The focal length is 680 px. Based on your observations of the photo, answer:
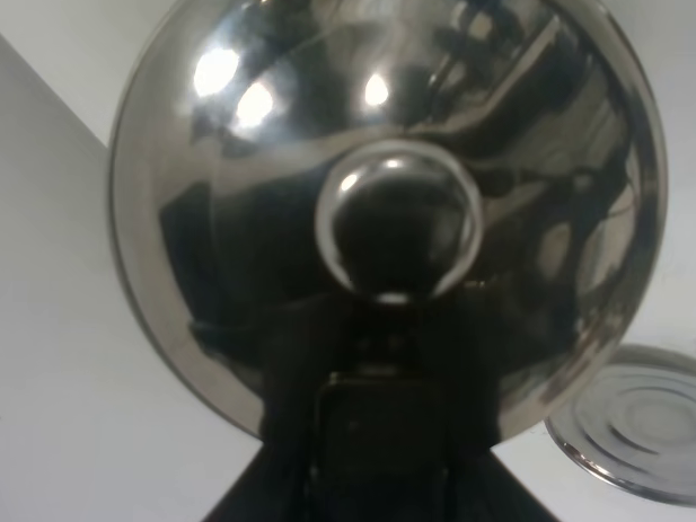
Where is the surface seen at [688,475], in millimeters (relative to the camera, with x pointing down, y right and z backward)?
(102, 162, -329)

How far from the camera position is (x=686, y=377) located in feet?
0.942

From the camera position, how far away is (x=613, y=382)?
0.311m

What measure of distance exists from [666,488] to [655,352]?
0.101 meters

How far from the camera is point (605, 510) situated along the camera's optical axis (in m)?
0.389

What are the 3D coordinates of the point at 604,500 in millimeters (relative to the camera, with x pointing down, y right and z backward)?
(131, 141, -382)

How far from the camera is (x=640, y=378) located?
0.300 metres

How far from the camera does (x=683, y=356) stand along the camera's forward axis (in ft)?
0.914

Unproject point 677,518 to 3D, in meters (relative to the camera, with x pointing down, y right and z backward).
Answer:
(0.131, 0.168, -0.353)

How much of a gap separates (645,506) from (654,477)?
2.9 centimetres

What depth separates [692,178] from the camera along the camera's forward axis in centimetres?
21.6

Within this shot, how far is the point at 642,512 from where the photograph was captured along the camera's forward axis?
0.369 m

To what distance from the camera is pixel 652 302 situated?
0.862 ft

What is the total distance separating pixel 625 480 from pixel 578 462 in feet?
0.080

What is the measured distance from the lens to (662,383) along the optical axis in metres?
0.296
